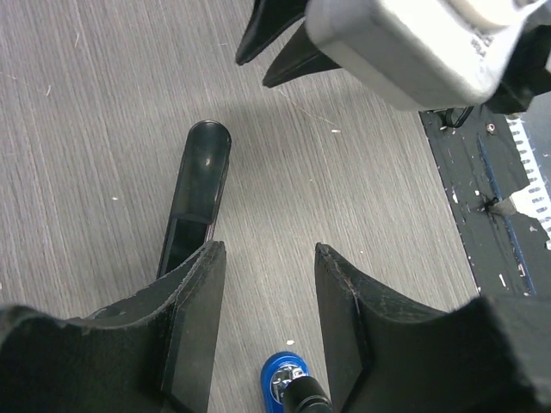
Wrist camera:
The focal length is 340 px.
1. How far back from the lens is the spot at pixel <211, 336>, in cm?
The depth is 11.6 cm.
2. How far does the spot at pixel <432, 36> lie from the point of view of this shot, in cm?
That's 6.3 cm.
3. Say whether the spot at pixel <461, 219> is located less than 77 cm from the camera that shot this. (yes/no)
yes
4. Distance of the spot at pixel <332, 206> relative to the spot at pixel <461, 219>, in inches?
Close to 5.4 in.
